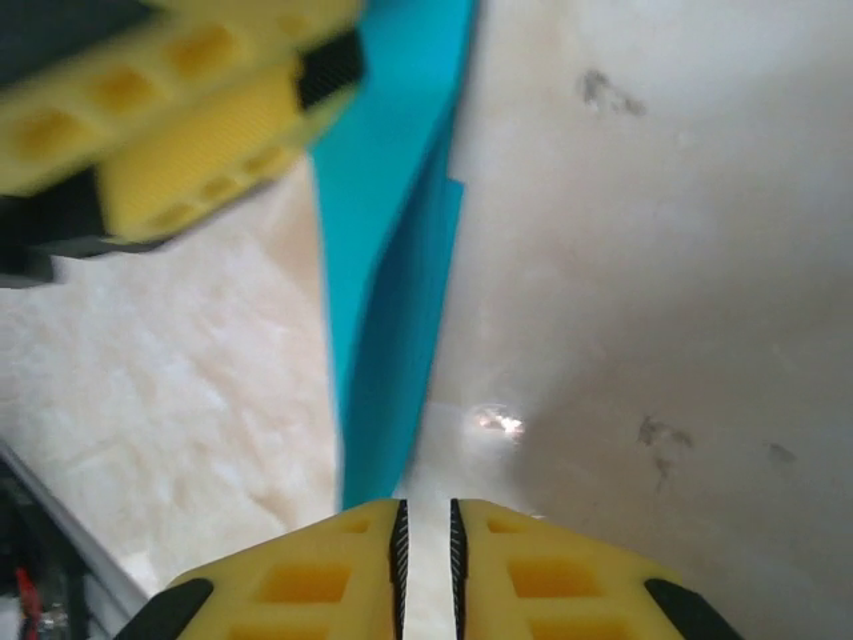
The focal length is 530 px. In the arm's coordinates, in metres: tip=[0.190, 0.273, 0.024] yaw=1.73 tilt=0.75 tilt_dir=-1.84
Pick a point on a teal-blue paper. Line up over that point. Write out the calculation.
Teal-blue paper: pixel (387, 194)
Going straight down, the gripper lands at: (484, 489)
Offset right in the image ≈ -0.022 m
Offset up in the image ≈ 0.059 m
Image right, in the arm's axes = (cos(yaw), sin(yaw)) = (cos(1.73), sin(1.73)) = (-0.159, 0.987)
Image up, in the arm's axes = (-sin(yaw), cos(yaw)) = (-0.987, -0.159)
Move = offset right × image right + offset up × image up = -0.022 × (-0.159, 0.987) + 0.059 × (-0.987, -0.159) = (-0.055, -0.031) m
Target = tip + move = (0.190, 0.273) + (-0.055, -0.031) = (0.135, 0.242) m
Distance to move = √((-0.055)² + (-0.031)²) = 0.063 m
Already lined up (within 0.02 m)? 0.063 ≥ 0.02, so no
